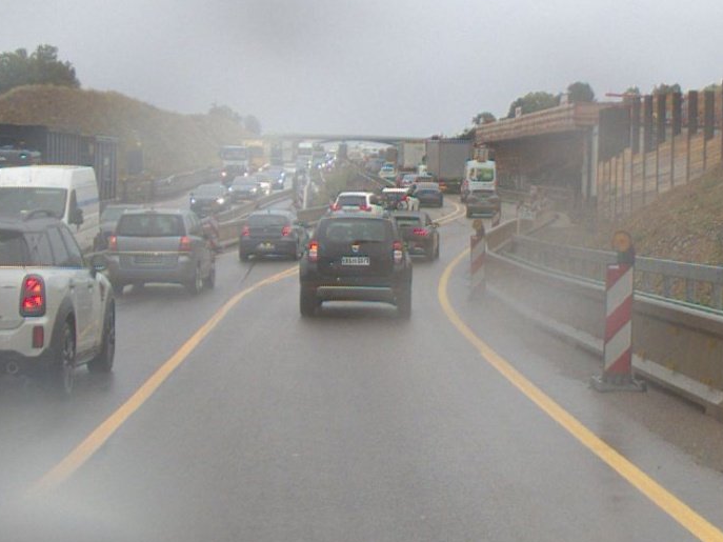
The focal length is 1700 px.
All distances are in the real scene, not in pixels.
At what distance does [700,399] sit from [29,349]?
661cm

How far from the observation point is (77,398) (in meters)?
14.1

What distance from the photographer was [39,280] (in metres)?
14.0

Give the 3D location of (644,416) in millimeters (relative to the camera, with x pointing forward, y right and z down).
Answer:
(16565, 2755, 1346)

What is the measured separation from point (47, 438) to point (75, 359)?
2.13 feet

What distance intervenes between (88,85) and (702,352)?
21.2ft

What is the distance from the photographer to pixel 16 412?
45.9 feet

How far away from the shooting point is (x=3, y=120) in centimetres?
1395

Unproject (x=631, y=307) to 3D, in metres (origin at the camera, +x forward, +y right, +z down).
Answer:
(16.62, 2.64, 0.34)

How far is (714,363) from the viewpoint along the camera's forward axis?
54.1ft

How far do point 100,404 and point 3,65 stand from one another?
9.19ft

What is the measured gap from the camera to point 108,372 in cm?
1411

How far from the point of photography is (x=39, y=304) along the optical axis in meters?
14.0

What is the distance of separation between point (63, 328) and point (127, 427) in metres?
1.17

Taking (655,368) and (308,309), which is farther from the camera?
(308,309)

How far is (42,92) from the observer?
1393 cm

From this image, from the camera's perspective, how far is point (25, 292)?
1405 centimetres

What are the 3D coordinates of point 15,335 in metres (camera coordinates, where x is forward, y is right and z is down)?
(13.86, -2.82, 0.50)

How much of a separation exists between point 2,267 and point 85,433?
4.87 feet
